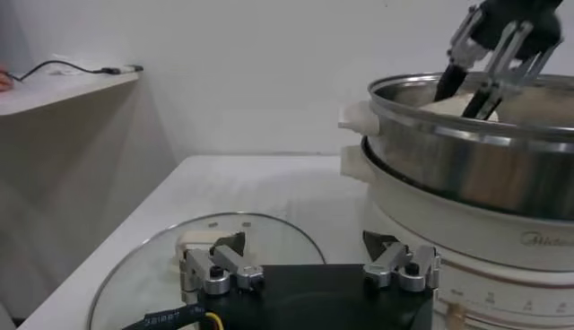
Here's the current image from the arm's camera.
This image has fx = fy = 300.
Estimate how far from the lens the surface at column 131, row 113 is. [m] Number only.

0.724

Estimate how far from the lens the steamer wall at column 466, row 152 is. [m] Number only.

0.235

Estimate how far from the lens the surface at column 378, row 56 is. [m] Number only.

0.623

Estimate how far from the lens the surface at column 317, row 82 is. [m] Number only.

0.659

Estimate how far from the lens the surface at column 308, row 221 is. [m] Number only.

0.490

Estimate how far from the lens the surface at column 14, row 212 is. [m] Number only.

0.879

